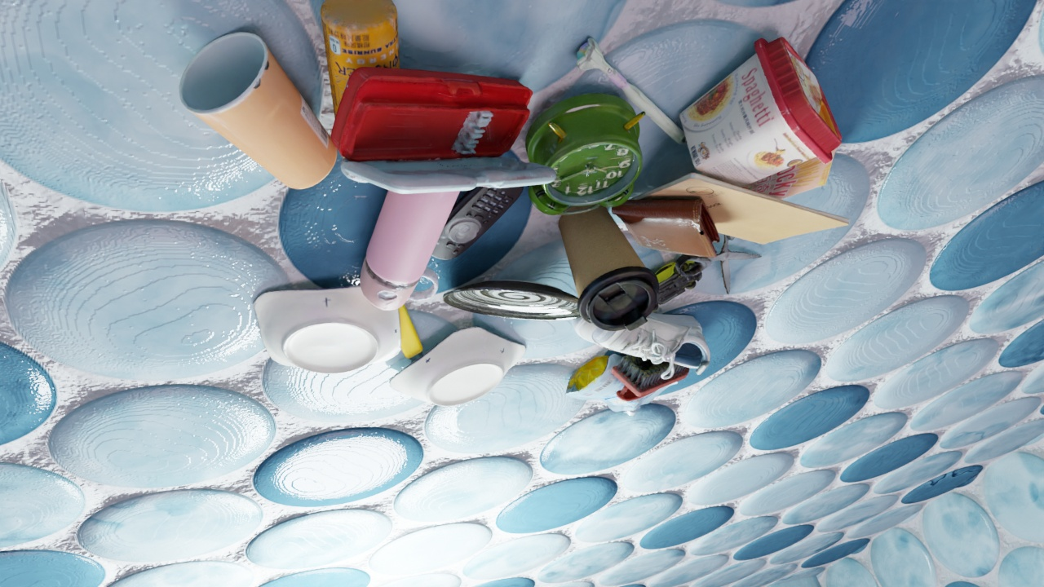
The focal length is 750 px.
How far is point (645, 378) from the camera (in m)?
1.122
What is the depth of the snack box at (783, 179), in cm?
88.7
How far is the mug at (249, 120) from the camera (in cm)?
61.9
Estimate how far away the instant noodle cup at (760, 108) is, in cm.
75.9
